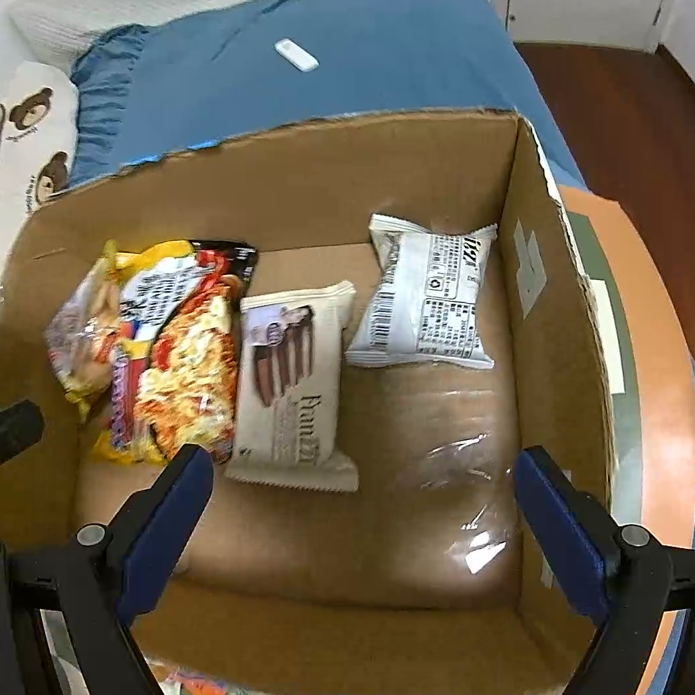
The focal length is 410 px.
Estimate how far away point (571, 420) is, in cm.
14.3
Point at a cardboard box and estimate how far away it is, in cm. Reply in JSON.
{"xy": [544, 351], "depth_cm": 17.6}
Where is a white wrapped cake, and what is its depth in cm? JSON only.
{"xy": [424, 297], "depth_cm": 21.5}
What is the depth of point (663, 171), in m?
1.061
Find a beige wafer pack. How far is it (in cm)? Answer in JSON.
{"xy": [292, 384], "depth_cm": 21.8}
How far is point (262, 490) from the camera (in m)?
0.223
